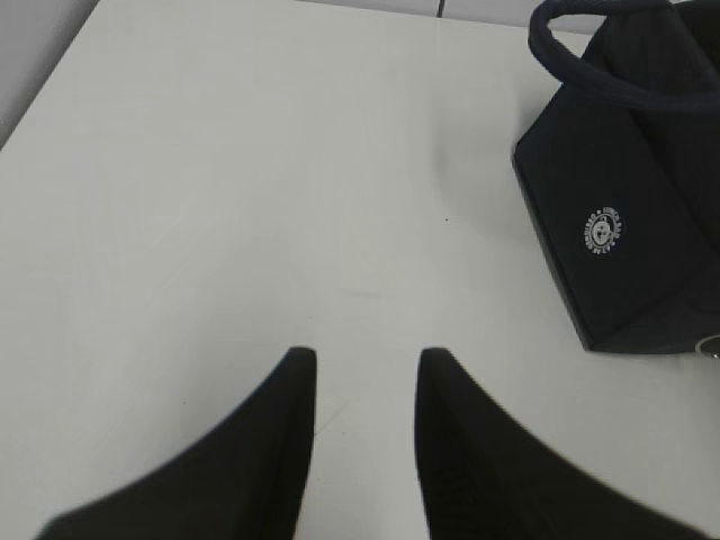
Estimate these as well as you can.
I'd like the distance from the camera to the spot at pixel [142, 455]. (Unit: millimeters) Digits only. 334
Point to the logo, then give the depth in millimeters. [604, 233], 383 mm
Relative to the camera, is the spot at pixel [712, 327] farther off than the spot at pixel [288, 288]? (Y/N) N
